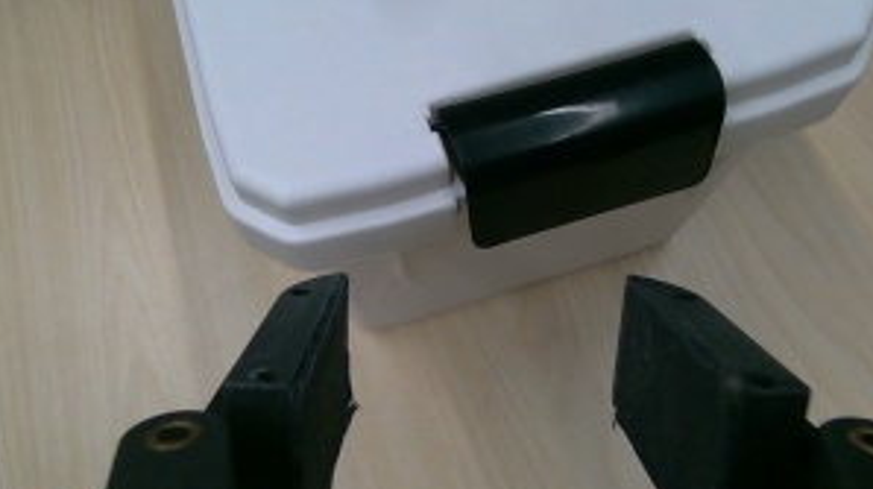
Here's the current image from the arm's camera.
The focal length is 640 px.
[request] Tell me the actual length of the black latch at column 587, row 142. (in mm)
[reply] 65 mm
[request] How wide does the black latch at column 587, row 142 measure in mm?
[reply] 36 mm
